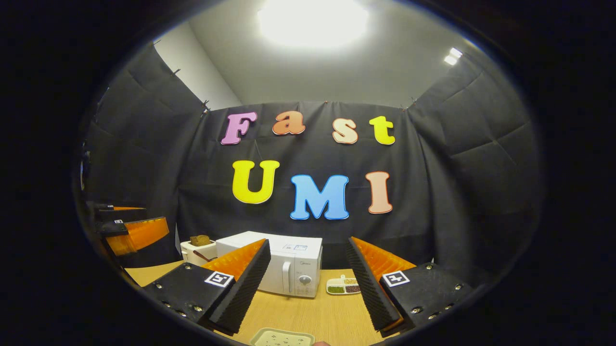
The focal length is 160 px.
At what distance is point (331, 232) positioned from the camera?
32.89 inches

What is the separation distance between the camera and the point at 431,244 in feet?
2.056

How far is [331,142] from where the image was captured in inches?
39.37

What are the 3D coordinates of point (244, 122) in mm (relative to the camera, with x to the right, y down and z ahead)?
(-528, -503, 1112)

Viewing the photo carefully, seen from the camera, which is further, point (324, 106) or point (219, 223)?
point (324, 106)

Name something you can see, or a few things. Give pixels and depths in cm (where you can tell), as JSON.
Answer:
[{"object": "white microwave", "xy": [284, 269], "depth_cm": 41.2}, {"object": "pale tray", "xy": [281, 338]}, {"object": "wooden table", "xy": [313, 312]}]

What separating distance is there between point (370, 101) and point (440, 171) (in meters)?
2.119

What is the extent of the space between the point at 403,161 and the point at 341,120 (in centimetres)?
55.1

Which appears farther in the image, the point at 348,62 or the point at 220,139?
the point at 348,62

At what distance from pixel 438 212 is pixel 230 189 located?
1300mm

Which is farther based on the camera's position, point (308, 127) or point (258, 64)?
point (258, 64)

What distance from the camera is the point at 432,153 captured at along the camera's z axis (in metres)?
0.720

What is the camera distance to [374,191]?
2.862 ft

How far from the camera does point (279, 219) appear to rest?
0.888 m

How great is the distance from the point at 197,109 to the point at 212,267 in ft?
5.623

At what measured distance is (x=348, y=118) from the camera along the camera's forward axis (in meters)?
1.064

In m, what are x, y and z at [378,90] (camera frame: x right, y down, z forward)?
(1.102, -1.548, 1.911)

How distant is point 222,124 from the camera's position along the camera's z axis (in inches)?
44.06
